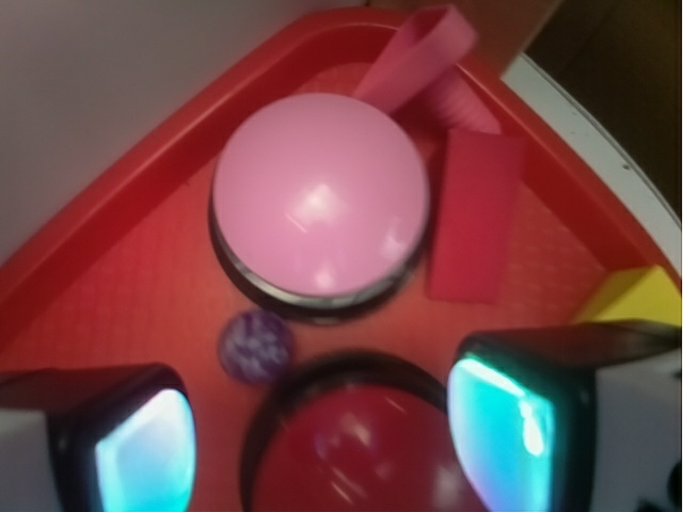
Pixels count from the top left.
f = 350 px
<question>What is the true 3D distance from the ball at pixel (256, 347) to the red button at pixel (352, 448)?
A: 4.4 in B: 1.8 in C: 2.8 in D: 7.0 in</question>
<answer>B</answer>
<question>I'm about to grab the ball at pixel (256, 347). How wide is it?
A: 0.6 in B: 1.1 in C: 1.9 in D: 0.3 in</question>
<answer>B</answer>
